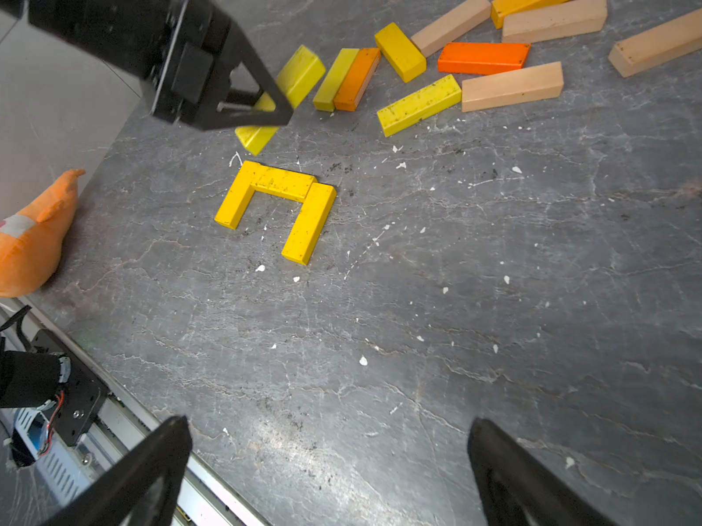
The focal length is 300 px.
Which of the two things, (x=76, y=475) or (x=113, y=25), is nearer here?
(x=113, y=25)

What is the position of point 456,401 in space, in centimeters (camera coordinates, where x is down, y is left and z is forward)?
(10.5, -8.4, 24.4)

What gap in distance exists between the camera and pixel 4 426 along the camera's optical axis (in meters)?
0.380

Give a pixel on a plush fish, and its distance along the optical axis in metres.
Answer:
(18,246), 0.408 metres

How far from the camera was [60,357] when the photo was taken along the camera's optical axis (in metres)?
0.378

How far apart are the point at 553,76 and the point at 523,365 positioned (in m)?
0.262

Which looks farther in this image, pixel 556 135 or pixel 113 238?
pixel 113 238

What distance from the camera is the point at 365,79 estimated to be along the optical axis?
0.386 meters

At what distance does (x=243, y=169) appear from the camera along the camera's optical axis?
39.2 centimetres

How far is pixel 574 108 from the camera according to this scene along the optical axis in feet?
0.985

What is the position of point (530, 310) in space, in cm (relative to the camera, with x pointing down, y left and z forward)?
(3.6, -14.6, 25.2)

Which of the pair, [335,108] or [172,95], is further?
[335,108]

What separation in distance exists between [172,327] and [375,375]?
262mm

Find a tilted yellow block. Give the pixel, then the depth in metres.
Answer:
(303, 72), 0.234 metres

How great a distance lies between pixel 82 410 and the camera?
343mm

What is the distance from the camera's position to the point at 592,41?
32.0 cm

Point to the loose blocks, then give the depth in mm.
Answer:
(513, 87), 312 mm

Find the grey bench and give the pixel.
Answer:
(428, 328)

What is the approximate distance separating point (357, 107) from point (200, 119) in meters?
0.249

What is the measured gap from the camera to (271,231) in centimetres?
35.9

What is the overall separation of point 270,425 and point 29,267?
46.5cm
